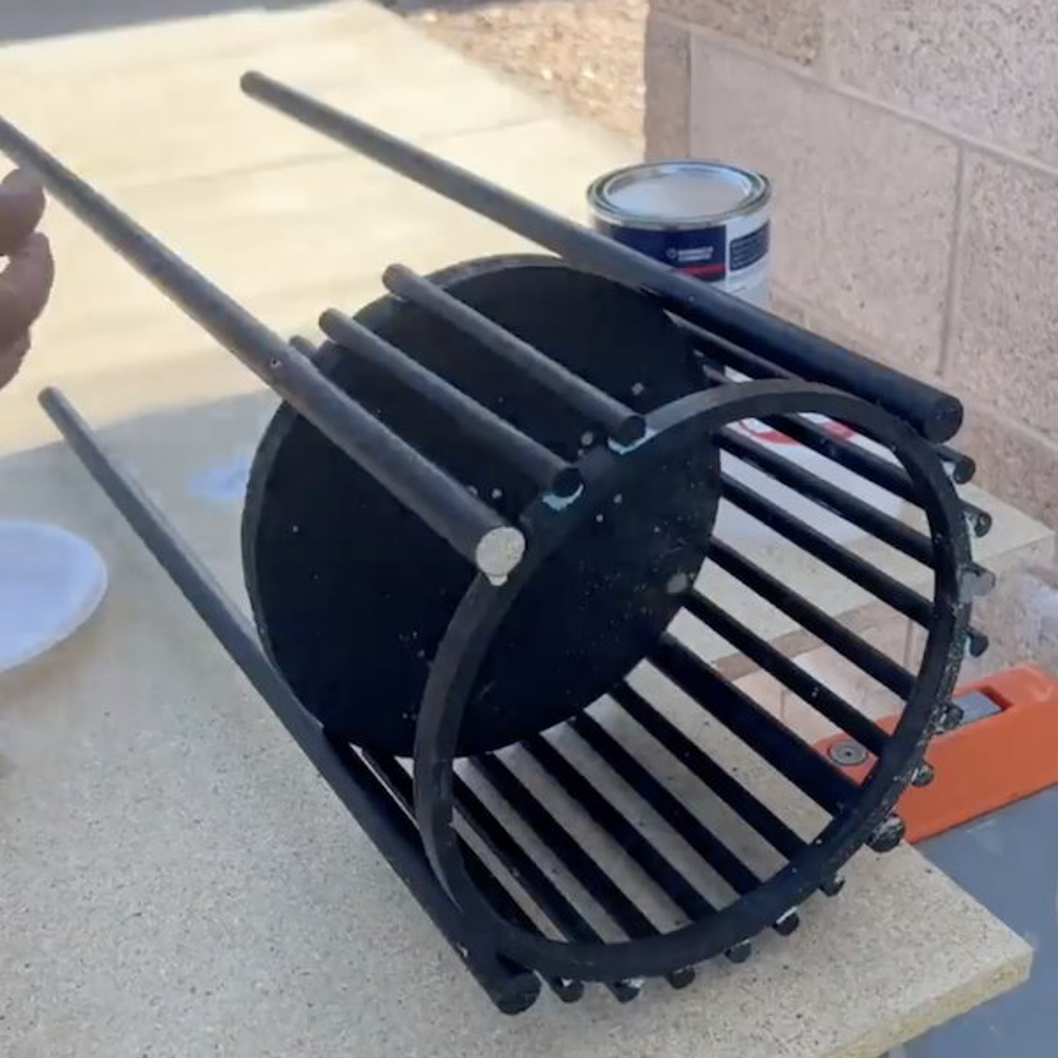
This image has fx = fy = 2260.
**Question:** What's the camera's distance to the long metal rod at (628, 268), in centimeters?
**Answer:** 119.4 centimeters

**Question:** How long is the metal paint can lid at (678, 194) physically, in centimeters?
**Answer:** 12.1 centimeters

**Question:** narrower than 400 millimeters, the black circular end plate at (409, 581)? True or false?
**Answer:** true

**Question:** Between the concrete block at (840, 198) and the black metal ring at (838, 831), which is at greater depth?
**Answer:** the concrete block

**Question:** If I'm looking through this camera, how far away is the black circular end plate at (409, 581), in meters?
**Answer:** 1.169 meters

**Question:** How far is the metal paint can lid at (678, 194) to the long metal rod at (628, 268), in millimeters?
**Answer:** 330 millimeters

